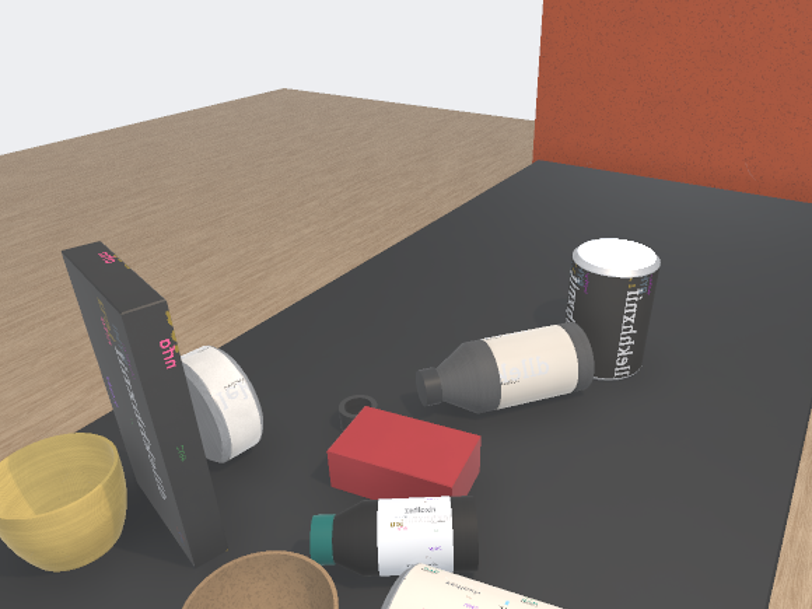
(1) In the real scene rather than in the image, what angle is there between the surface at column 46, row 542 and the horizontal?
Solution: 84°
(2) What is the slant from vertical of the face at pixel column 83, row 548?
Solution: 14°
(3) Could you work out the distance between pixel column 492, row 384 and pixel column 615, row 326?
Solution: 12 centimetres
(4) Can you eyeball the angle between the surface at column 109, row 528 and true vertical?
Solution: 14°
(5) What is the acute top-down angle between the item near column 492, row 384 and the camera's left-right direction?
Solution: 17°
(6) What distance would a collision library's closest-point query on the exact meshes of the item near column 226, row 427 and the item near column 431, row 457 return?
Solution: 6 centimetres
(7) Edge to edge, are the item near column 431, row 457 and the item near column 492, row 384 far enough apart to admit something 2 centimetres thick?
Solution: yep
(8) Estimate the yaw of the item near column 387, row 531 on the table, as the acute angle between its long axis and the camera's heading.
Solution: 89°
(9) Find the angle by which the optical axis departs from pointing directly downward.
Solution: 62°
